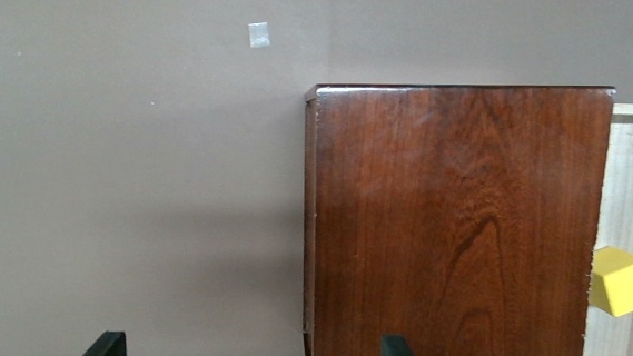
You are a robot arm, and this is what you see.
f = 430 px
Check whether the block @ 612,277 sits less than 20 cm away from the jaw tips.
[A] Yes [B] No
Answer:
B
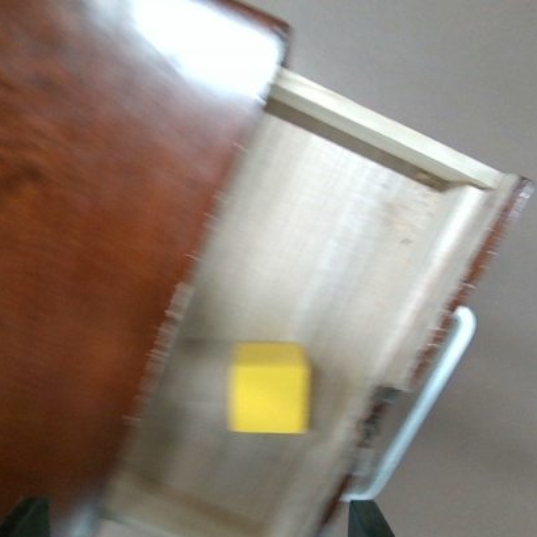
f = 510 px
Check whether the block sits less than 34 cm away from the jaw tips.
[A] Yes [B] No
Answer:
A
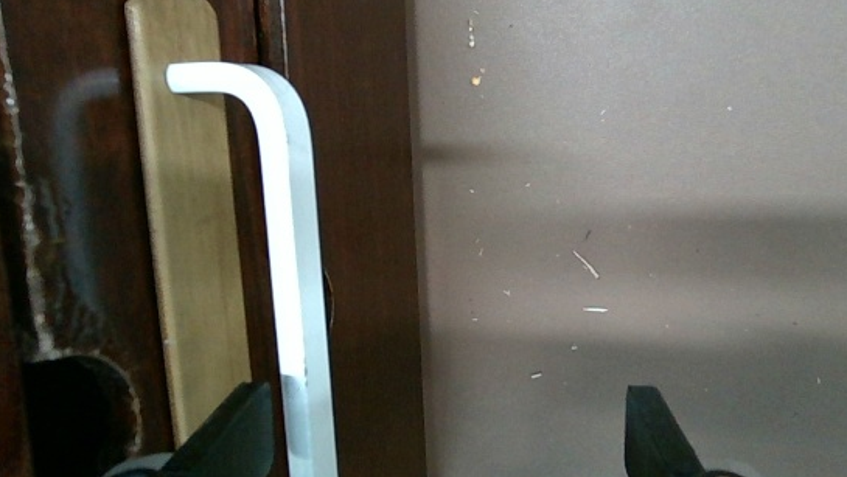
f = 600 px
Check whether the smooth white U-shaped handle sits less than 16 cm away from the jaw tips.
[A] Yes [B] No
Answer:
A
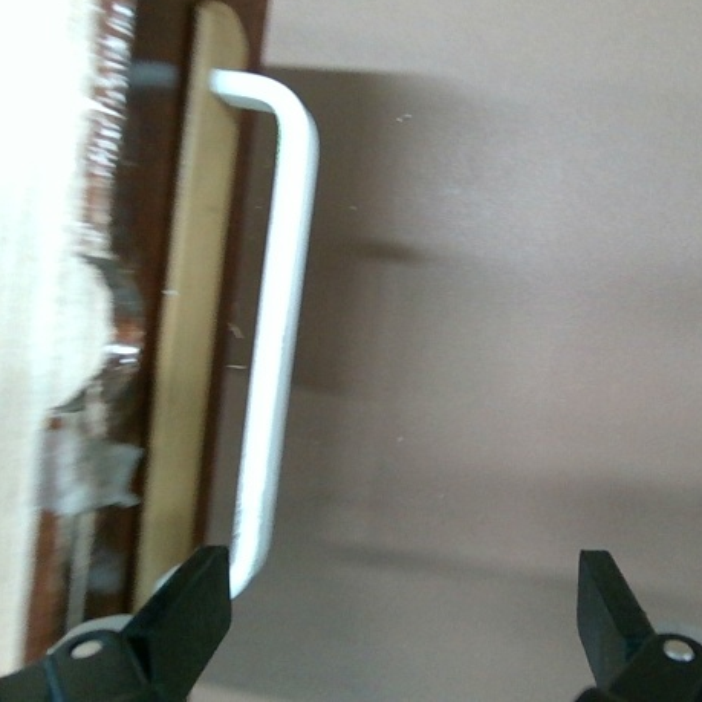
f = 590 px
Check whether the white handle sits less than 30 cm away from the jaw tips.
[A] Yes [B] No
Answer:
A
